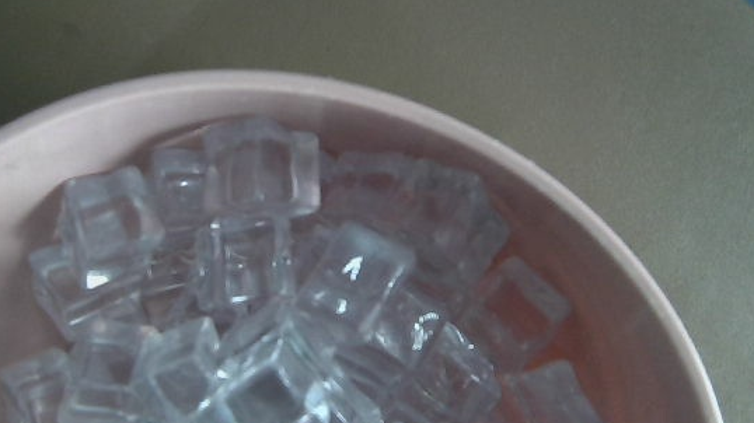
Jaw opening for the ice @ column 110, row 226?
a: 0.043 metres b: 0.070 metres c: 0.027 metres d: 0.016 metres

c

